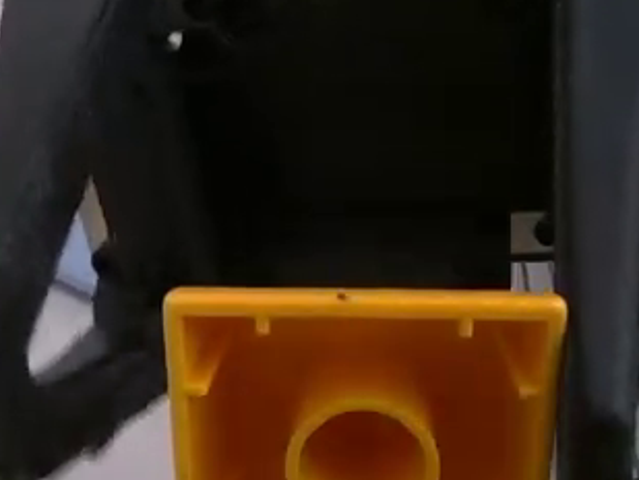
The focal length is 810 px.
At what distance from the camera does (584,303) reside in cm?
6.9

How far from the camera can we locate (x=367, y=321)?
0.067 metres

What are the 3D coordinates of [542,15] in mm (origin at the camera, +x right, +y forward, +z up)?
(33, 121, 33)

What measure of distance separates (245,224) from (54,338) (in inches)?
14.41

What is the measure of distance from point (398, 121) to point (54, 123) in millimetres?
58

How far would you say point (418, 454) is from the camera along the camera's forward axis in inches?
2.74

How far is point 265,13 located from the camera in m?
0.128

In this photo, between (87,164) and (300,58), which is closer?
(87,164)

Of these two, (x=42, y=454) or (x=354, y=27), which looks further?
(x=354, y=27)

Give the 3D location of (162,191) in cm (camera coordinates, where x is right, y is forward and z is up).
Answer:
(-2.4, 12.8, 0.7)

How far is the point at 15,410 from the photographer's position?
3.29 inches

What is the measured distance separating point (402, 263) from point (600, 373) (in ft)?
0.249

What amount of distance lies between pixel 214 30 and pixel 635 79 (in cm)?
7.0

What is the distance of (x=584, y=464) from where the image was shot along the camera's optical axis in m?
0.066

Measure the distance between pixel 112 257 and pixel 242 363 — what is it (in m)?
0.070

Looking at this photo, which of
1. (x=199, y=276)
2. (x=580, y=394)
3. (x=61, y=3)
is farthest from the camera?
(x=199, y=276)

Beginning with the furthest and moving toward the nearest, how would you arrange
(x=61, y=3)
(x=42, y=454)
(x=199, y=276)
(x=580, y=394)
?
(x=199, y=276) > (x=61, y=3) > (x=42, y=454) > (x=580, y=394)

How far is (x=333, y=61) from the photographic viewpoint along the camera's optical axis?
0.130 metres

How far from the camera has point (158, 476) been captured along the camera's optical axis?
427 mm

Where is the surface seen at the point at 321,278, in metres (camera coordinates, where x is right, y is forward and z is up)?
(0.001, 0.142, -0.007)

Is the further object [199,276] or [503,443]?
[199,276]

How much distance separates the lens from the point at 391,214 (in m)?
0.143

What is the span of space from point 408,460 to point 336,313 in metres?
0.016
